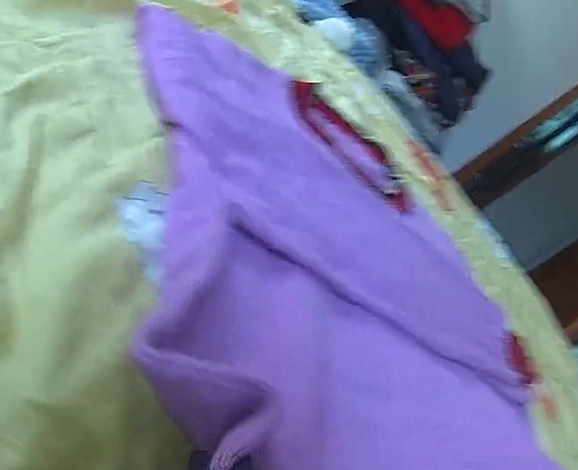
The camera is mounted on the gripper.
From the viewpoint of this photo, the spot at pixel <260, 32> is 0.54 meters away.
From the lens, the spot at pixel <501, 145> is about 2.63 meters away.
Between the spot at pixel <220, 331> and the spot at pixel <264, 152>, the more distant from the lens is the spot at pixel <264, 152>.
